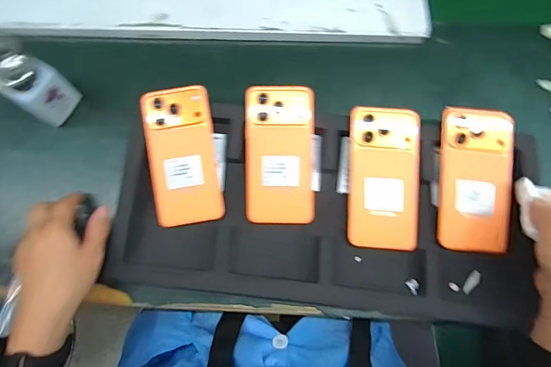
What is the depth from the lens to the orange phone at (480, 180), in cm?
42.5
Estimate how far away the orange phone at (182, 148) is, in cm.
43.6
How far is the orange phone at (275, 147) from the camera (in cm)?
43.4
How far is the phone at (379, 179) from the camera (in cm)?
42.7
